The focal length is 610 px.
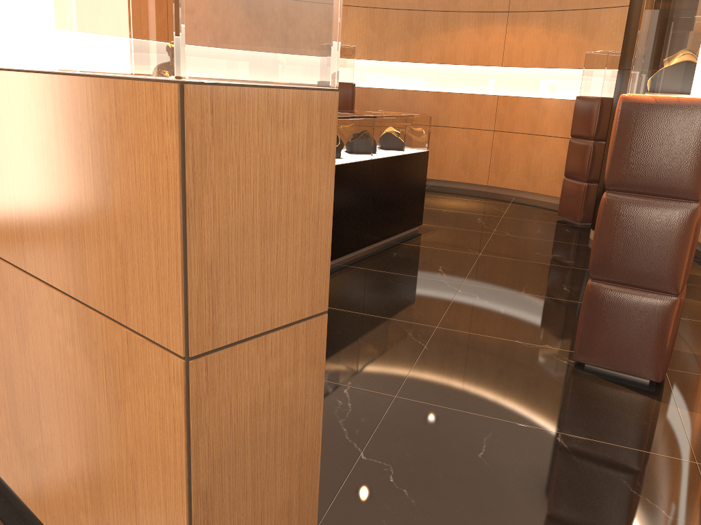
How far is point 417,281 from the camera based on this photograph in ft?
15.8

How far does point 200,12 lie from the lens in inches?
40.4

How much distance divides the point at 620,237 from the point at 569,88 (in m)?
5.82

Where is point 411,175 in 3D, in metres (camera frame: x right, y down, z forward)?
(0.62, -0.88, 6.11)

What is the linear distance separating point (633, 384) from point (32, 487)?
2.87 m

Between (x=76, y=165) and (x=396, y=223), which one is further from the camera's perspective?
(x=396, y=223)

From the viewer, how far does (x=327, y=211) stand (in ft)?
4.52

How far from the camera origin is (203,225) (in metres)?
1.12

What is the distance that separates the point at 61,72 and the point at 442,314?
319 centimetres

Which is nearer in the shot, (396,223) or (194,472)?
(194,472)

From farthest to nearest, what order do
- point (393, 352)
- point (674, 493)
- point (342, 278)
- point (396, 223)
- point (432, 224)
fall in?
point (432, 224) > point (396, 223) > point (342, 278) > point (393, 352) > point (674, 493)

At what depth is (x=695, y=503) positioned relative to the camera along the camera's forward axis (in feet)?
7.62

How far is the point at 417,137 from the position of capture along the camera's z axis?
239 inches

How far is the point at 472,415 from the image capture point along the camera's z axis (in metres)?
2.86

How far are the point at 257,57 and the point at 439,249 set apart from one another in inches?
190

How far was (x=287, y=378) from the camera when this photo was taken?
1.40 metres

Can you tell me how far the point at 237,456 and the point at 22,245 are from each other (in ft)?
2.67

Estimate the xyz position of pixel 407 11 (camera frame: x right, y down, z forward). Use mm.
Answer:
(855, -3763, 9081)

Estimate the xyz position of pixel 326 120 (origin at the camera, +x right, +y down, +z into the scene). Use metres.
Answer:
(-0.05, -0.31, 1.31)

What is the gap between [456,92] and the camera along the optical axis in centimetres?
924

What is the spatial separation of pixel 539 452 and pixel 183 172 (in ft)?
6.95

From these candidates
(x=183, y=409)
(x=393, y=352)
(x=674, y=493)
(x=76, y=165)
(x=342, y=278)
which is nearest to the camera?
(x=183, y=409)

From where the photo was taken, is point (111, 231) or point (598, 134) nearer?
point (111, 231)
